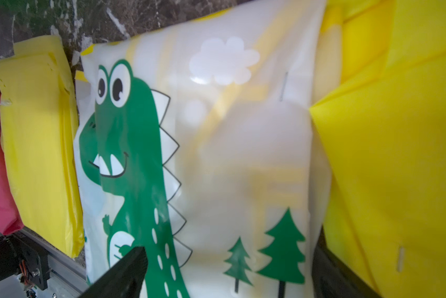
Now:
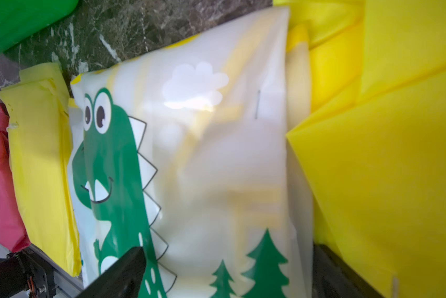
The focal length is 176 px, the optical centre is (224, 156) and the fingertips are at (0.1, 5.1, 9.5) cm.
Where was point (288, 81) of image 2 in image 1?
[316, 64]
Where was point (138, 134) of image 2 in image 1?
[161, 108]
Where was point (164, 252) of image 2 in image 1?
[181, 227]
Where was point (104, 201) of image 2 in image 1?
[120, 175]
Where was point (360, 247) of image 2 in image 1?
[371, 220]
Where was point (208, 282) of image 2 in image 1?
[223, 258]
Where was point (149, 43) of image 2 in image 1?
[162, 19]
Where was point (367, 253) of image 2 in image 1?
[377, 225]
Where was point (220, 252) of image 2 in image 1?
[238, 229]
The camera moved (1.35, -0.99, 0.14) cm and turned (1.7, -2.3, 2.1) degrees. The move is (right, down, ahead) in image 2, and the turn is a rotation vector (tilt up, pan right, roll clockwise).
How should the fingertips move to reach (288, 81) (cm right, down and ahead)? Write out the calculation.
In image 1: (316, 64)
Lens distortion: small
Corrected for the turn = (316, 64) rotated by (-1.7, 2.3, -2.1) degrees = (320, 65)
Parallax in x = 320 − 288 = 32 px
Pixels from centre = 320 − 224 = 96 px
Depth = (focal length × move right − pixels from centre × move ahead) / parallax = (176 × 1.35 − 96 × 0.14) / 32 = (237.6 − 13.44) / 32 = 224.16 / 32 = 7.0 cm
Right of the camera ≈ 2.5 cm
Down from the camera ≈ -2.8 cm
From the fingertips = (right, down, depth) − fingertips = (2.5, -2.8, 7.0) − (0.1, 5.1, 9.5) = (2.4, -7.9, -2.5) cm
Between the fingers? no
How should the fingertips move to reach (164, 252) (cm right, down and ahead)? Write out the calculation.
In image 1: (181, 227)
Lens distortion: small
Corrected for the turn = (181, 227) rotated by (-1.7, 2.3, -2.1) degrees = (191, 234)
Parallax in x = 191 − 164 = 27 px
Pixels from centre = 191 − 224 = -33 px
Depth = (focal length × move right − pixels from centre × move ahead) / parallax = (176 × 1.35 − (-33) × 0.14) / 27 = (237.6 − (-4.62)) / 27 = 242.22 / 27 = 9.0 cm
Right of the camera ≈ -3.1 cm
Down from the camera ≈ 4.5 cm
From the fingertips = (right, down, depth) − fingertips = (-3.1, 4.5, 9.0) − (0.1, 5.1, 9.5) = (-3.2, -0.6, -0.5) cm
Between the fingers? maybe
